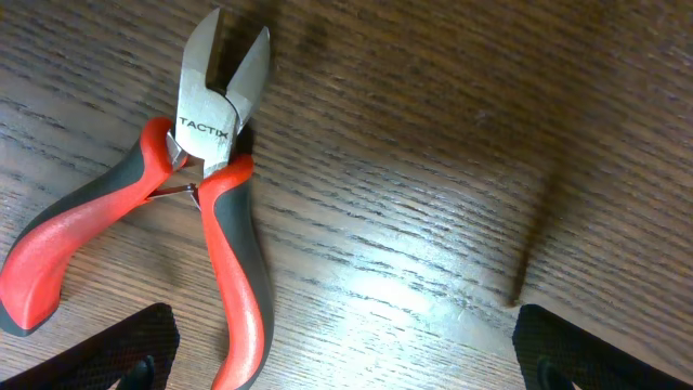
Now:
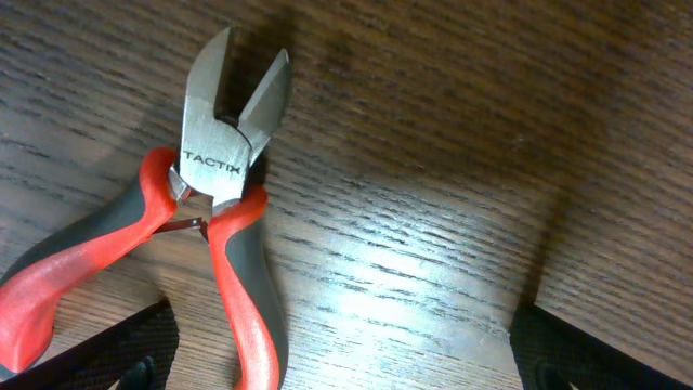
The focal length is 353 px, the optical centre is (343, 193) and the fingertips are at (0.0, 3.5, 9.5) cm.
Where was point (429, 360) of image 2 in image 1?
[410, 336]
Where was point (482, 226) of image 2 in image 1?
[453, 199]
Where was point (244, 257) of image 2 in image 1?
[232, 219]
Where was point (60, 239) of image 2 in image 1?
[69, 201]
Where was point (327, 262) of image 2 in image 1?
[310, 233]
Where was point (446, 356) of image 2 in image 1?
[426, 333]
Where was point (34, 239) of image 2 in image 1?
[46, 206]
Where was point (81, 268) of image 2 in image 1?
[85, 226]
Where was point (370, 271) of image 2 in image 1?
[351, 242]
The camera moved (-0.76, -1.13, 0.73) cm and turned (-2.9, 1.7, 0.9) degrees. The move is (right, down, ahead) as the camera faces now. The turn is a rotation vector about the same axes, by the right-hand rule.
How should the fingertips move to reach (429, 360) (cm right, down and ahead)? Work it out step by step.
Match in image 1: (410, 336)
Lens distortion: small
Without the rotation = (410, 336) rotated by (2.9, -1.7, -0.9) degrees = (400, 314)
Parallax in y = 314 − 360 = -46 px
Pixels from centre = 314 − 193 = 121 px
Depth = (focal length × move down − pixels from centre × move ahead) ÷ parallax = (353 × (-1.13) − 121 × 0.73) ÷ (-46) = (-398.89 − 88.33) ÷ (-46) = -487.22 ÷ (-46) = 10.6 cm
Right of the camera = (x − centre x) × depth ÷ focal length = (429 − 343) × 10.6 ÷ 353 = 2.6 cm
Down from the camera = (y − centre y) × depth ÷ focal length = (360 − 193) × 10.6 ÷ 353 = 5.0 cm
Offset = (right, down, depth) − fingertips = (2.6, 5.0, 10.6) − (0.0, 3.5, 9.5) = (2.6, 1.5, 1.1) cm
Between the fingers? no
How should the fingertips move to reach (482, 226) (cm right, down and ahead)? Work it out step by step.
Match in image 1: (453, 199)
Lens distortion: small
Without the rotation = (453, 199) rotated by (2.9, -1.7, -0.9) degrees = (442, 180)
Parallax in y = 180 − 226 = -46 px
Pixels from centre = 180 − 193 = -13 px
Depth = (focal length × move down − pixels from centre × move ahead) ÷ parallax = (353 × (-1.13) − (-13) × 0.73) ÷ (-46) = (-398.89 − (-9.49)) ÷ (-46) = -389.4 ÷ (-46) = 8.5 cm
Right of the camera = (x − centre x) × depth ÷ focal length = (482 − 343) × 8.5 ÷ 353 = 3.3 cm
Down from the camera = (y − centre y) × depth ÷ focal length = (226 − 193) × 8.5 ÷ 353 = 0.8 cm
Offset = (right, down, depth) − fingertips = (3.3, 0.8, 8.5) − (0.0, 3.5, 9.5) = (3.3, -2.7, -1.0) cm
Between the fingers? no
